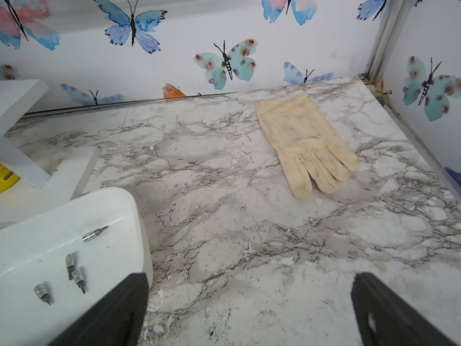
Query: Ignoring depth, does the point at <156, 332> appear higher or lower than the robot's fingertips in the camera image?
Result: lower
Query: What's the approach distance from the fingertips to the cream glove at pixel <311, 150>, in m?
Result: 0.318
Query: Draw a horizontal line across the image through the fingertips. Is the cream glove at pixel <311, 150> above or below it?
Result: above
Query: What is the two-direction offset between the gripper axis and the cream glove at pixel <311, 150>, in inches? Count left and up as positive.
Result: -4.9, -3.1
